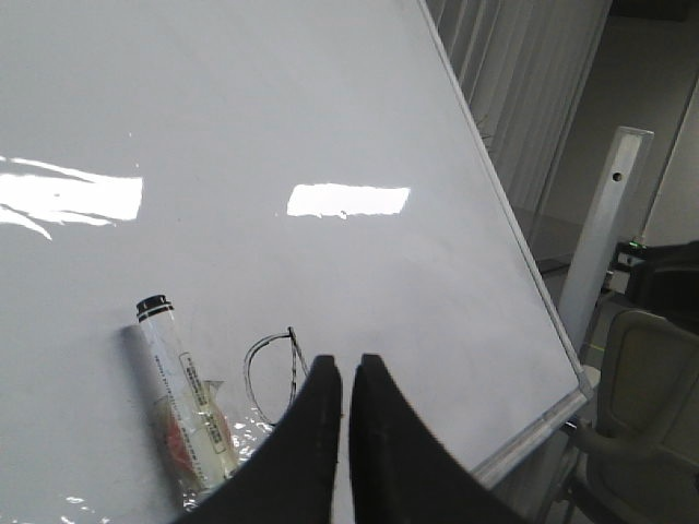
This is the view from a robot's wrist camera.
Between the surface at 193,371 and the surface at 559,385, how much farther out is the latter?
Options: 283.1 centimeters | 70.1 centimeters | 34.9 centimeters | 140.9 centimeters

34.9 centimeters

How far does the camera sit from the surface at 186,58?
Options: 12.7 centimeters | 34.1 centimeters | 55.8 centimeters | 20.8 centimeters

34.1 centimeters

How far away from the viewer does the surface at 379,451 sit?
Options: 12.0 centimeters | 7.8 centimeters

7.8 centimeters

